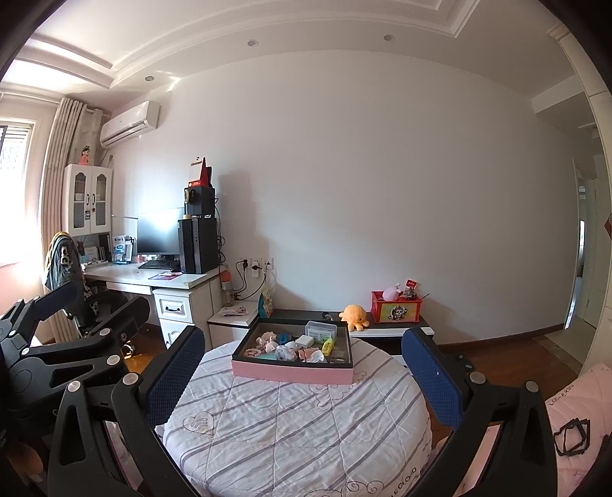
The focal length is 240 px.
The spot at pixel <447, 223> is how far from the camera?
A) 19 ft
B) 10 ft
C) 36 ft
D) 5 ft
D)
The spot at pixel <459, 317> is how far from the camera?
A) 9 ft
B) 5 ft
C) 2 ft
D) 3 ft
B)
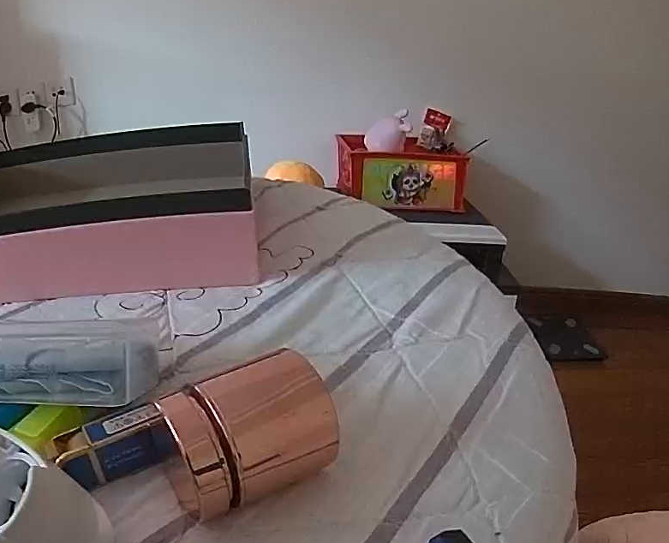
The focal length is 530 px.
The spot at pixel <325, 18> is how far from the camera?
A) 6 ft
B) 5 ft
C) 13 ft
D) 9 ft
B)
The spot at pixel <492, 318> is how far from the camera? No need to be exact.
1 ft
